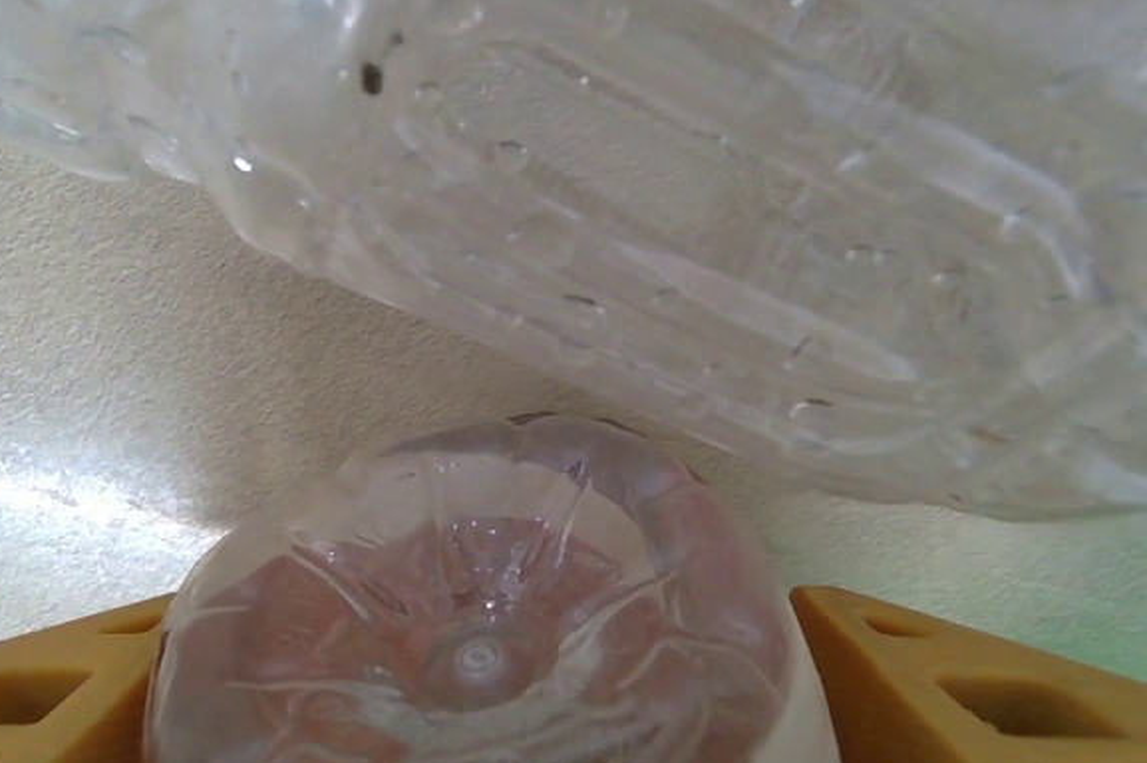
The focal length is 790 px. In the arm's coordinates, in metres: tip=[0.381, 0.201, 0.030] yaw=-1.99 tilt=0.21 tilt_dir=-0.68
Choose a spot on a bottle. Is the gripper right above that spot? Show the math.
Bottle: at (513, 622)
Where the gripper would land: (506, 550)
Offset right in the image ≈ -0.001 m
Offset up in the image ≈ 0.015 m (as if seen from straight overhead; perspective puts the point's pixel below the landing spot)
Image right, in the arm's axes = (cos(yaw), sin(yaw)) = (cos(-1.99), sin(-1.99)) = (-0.407, -0.913)
Image up, in the arm's axes = (-sin(yaw), cos(yaw)) = (0.913, -0.407)
Move = offset right × image right + offset up × image up = -0.001 × (-0.407, -0.913) + 0.015 × (0.913, -0.407) = (0.014, -0.005) m
Target = tip + move = (0.381, 0.201) + (0.014, -0.005) = (0.395, 0.196) m
Length of the move = √(0.014² + (-0.005)²) = 0.015 m
Lined up (within 0.02 m)? 0.015 < 0.02, so yes
